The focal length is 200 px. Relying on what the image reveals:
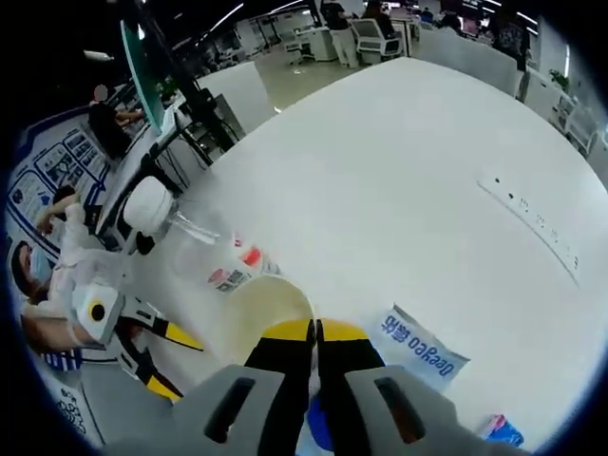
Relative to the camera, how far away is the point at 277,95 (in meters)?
2.318

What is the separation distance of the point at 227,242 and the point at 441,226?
0.223m

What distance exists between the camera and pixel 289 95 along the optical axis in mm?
2225

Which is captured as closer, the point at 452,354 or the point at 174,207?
the point at 174,207

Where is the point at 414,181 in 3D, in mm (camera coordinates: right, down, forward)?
(137, -66, 241)

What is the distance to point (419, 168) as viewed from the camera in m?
0.249

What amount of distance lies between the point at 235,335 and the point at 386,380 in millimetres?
112

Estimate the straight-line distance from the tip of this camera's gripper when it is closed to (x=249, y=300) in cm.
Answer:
5.9

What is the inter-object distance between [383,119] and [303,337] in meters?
0.380

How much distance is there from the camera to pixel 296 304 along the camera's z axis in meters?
0.133

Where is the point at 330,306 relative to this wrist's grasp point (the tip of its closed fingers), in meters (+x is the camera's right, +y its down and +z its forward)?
(0.006, 0.023, 0.068)

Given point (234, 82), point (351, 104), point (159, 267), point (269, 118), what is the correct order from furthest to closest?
point (269, 118)
point (234, 82)
point (351, 104)
point (159, 267)

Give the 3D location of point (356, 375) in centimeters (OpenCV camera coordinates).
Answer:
(1.5, 4.9, 5.4)

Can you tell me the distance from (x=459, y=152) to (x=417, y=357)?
0.993ft

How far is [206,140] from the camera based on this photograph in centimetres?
199.1

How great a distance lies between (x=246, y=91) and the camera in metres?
1.371

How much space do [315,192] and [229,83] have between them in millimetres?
1671

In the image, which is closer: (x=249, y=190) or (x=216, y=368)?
(x=216, y=368)

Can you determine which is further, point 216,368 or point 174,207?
point 216,368

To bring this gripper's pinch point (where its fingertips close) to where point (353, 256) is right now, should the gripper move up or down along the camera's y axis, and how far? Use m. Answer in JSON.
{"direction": "up", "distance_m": 0.027}

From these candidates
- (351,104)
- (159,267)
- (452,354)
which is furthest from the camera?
(351,104)

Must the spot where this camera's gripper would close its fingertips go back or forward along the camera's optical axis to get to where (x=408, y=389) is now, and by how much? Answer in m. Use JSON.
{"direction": "back", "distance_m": 0.083}

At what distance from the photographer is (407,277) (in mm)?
188

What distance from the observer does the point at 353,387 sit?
0.156ft

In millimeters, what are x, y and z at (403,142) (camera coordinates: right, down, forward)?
(146, -142, 280)

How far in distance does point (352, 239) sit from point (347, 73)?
3.121 metres

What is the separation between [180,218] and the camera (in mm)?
102
